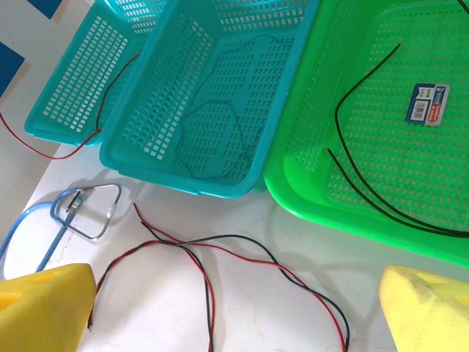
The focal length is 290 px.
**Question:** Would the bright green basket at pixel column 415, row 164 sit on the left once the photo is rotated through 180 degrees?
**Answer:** yes

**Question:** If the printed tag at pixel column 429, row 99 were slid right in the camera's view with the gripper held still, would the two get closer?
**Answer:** no

